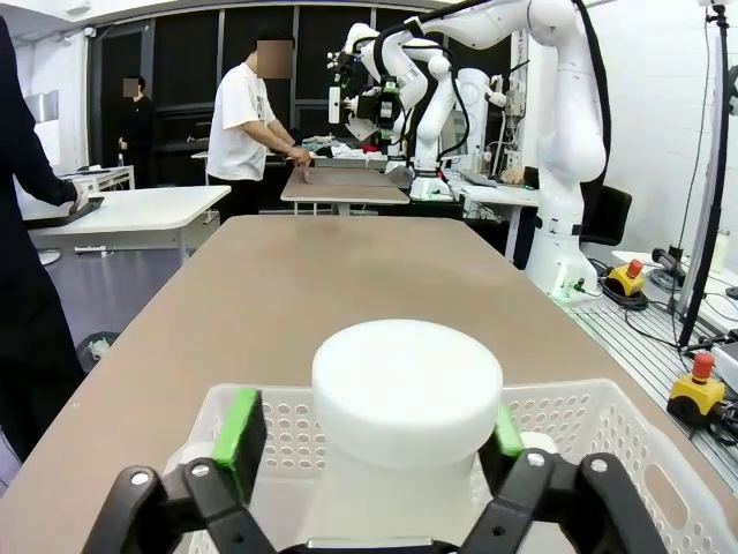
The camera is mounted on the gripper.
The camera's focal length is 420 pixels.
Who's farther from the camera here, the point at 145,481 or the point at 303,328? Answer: point at 303,328
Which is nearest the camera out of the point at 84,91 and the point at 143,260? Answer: point at 143,260
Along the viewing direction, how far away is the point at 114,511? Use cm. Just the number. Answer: 7.5
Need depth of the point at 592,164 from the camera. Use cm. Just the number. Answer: 75.4
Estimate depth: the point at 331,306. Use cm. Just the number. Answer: 54.7
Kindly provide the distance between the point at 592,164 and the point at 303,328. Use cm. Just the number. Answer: 67.3
